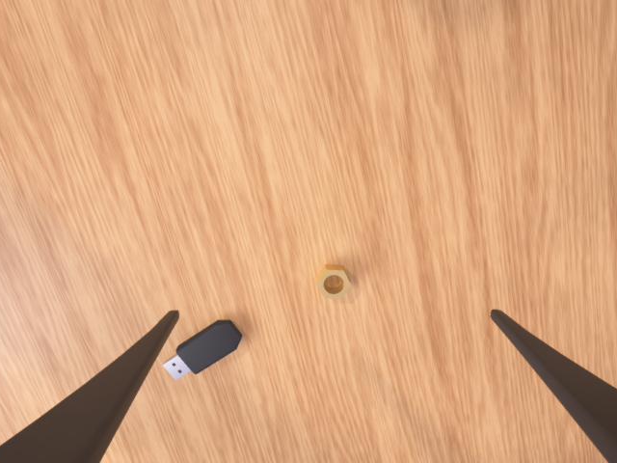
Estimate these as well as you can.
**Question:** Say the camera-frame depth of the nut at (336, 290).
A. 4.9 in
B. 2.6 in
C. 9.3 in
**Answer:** C.

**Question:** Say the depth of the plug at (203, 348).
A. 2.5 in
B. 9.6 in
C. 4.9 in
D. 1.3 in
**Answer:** B.

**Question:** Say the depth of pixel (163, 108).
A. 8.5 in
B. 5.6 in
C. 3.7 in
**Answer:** A.

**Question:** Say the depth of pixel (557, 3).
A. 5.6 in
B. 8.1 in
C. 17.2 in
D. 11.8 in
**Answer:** B.

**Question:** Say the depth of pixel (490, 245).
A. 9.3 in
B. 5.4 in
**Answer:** A.

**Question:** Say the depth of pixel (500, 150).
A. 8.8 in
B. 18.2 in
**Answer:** A.

